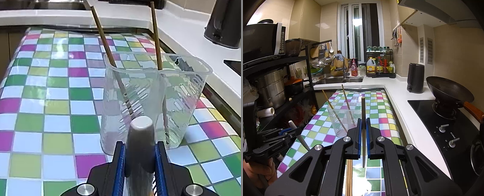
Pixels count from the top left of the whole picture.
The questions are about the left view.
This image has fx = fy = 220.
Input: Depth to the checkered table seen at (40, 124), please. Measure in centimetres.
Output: Roughly 37.1 centimetres from the viewpoint.
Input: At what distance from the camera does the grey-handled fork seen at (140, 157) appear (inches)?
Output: The depth is 4.3 inches.
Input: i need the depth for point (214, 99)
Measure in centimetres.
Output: I'd estimate 54.1 centimetres.
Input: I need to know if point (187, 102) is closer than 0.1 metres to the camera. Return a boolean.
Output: False
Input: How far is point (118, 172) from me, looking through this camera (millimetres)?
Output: That's 93 millimetres.
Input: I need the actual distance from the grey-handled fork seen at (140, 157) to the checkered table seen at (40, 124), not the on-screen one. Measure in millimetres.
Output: Straight line: 303 millimetres.
